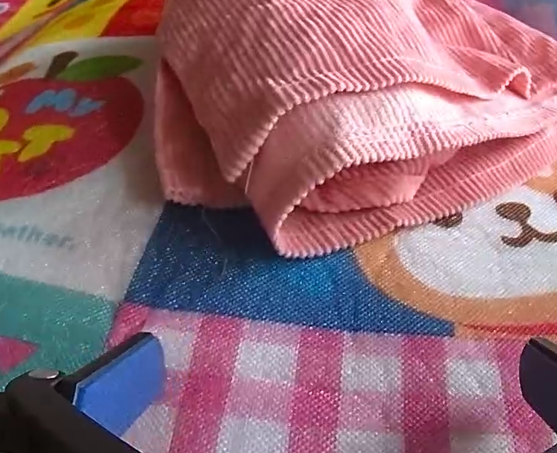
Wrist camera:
Ranking point column 551, row 260 and point column 421, row 404 by distance from the camera, which comes out farther? Answer in JSON. Answer: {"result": "point column 551, row 260"}
Need depth of point column 10, row 139 from the camera. (in millimetres) Answer in JSON. Answer: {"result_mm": 243}
Pick the farther one: point column 223, row 319 or point column 23, row 185. Answer in JSON. Answer: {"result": "point column 23, row 185"}
Is point column 332, row 300 at less than 80 mm from the camera? Answer in JSON. Answer: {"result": false}
Please report the distance between the lens and point column 366, row 118. (in millimetres) Answer in JSON. Answer: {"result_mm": 179}
Can you estimate how far point column 421, row 404 is from point column 223, row 319, in millimetres? Answer in JSON. Answer: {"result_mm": 66}
